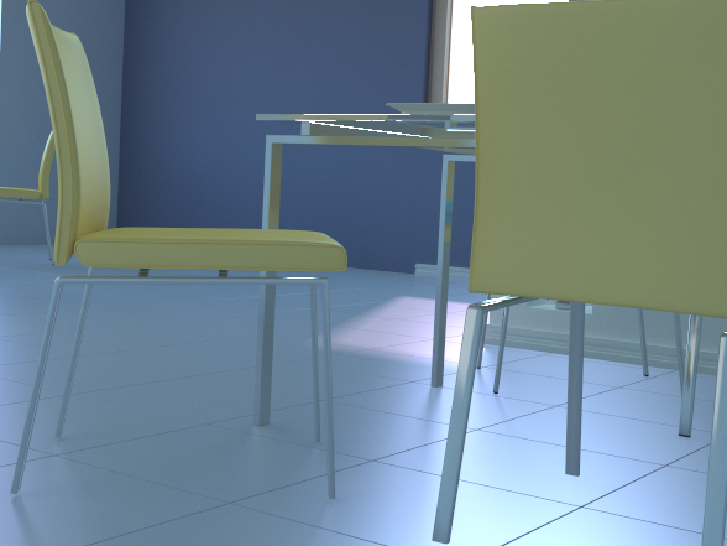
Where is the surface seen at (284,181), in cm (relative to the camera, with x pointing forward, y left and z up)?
(677, 48, 56)

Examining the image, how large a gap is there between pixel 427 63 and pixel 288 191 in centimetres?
121

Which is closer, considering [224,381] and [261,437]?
[261,437]

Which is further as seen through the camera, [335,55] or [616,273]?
[335,55]

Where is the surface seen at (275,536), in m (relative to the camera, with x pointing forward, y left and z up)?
(1.45, 0.12, -0.35)

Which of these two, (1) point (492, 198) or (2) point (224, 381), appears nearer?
(1) point (492, 198)

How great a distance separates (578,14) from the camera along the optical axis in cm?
128

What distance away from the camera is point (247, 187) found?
6953 millimetres

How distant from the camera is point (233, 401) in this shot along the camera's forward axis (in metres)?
2.33

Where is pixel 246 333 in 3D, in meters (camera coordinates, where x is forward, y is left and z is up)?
(3.40, 0.36, -0.19)

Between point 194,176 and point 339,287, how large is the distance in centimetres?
241

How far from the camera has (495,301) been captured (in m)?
1.50

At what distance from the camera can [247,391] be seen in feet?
8.04

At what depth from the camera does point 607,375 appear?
291 cm

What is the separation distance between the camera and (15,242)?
23.0ft

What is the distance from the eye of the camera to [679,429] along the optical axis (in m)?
2.18

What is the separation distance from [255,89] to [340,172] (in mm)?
863

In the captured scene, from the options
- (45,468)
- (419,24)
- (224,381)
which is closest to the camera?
(45,468)

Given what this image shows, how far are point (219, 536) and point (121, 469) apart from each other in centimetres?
37

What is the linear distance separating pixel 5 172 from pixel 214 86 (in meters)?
1.41

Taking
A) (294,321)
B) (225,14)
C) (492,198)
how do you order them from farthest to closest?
(225,14) → (294,321) → (492,198)

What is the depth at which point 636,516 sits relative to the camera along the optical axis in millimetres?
1610

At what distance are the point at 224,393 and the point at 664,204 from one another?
1359mm
